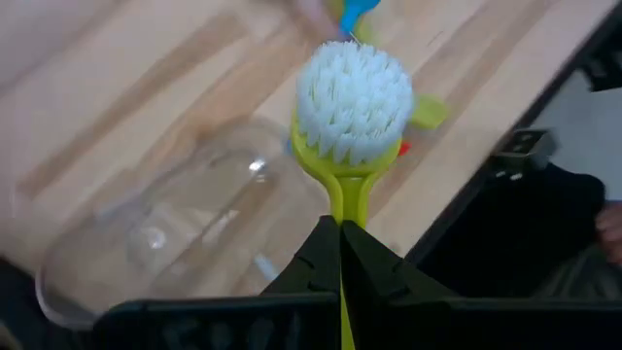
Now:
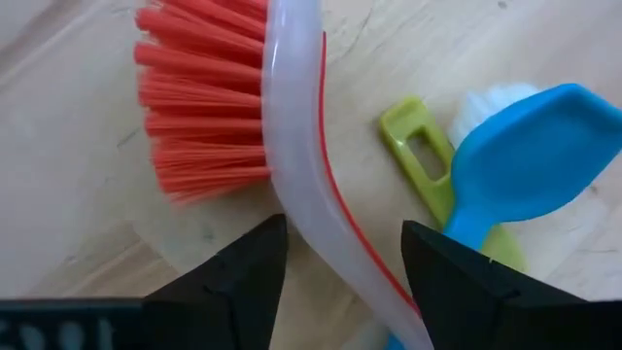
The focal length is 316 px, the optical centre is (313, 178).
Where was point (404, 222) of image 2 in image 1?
on the gripper
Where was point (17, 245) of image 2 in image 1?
[193, 16]
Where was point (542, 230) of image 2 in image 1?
[377, 30]
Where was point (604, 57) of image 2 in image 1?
out of view
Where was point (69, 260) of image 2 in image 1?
[209, 23]
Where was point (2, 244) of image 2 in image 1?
[188, 15]
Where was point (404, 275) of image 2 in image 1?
on the gripper
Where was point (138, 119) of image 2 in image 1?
out of view
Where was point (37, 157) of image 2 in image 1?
out of view
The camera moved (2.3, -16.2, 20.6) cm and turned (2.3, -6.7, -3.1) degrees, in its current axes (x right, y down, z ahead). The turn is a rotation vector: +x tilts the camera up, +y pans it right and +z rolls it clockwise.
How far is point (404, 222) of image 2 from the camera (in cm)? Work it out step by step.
Same point in image 1: it moves with the camera, so can't triangulate
Estimated depth ≈ 10.4 cm
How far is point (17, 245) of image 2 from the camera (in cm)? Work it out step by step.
Same point in image 1: (193, 16)
Lens distortion: small
With the camera's turn undone = (193, 16) rotated by (-2.3, 6.7, 3.1) degrees = (243, 32)
Shift in x = 243 − 17 = 226 px
Pixels from centre = 243 − 313 = -70 px
Depth = (focal length × move right − pixels from centre × move ahead) / shift = (316 × 2.3 − (-70) × 20.6) / 226 = (726.8 − (-1442)) / 226 = 2168.8 / 226 = 9.6 cm
